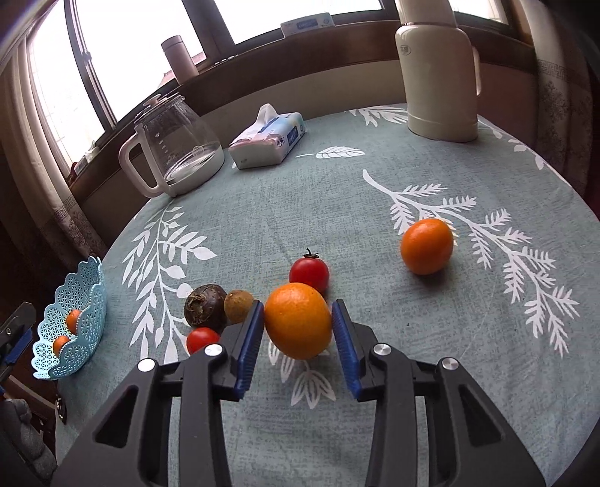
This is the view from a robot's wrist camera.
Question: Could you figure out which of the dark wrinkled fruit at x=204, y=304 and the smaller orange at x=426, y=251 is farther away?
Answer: Farther: the dark wrinkled fruit

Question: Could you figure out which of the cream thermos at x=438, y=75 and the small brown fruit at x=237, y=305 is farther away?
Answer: Farther: the cream thermos

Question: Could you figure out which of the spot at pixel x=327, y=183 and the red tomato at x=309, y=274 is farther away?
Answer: Farther: the spot at pixel x=327, y=183

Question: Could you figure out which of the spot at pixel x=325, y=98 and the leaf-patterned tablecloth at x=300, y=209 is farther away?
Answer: Farther: the spot at pixel x=325, y=98

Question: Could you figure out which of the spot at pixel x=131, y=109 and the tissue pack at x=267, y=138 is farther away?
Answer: Farther: the spot at pixel x=131, y=109

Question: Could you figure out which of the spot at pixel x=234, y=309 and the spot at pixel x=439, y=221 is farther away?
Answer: Farther: the spot at pixel x=234, y=309

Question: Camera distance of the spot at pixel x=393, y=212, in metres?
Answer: Maybe 0.199 m.

